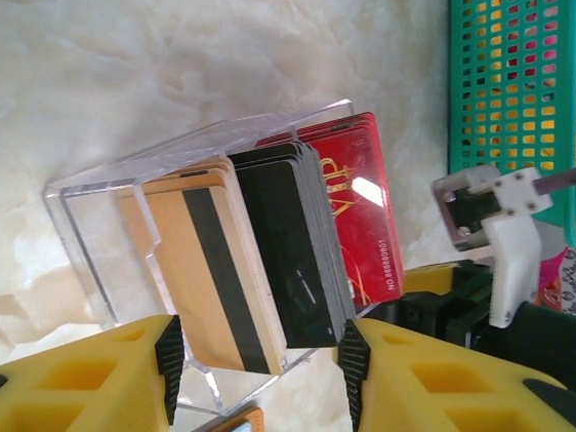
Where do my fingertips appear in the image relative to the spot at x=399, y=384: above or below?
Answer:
Above
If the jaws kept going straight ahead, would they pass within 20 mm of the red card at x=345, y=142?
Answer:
No
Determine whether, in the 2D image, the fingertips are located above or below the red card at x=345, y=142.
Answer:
Below
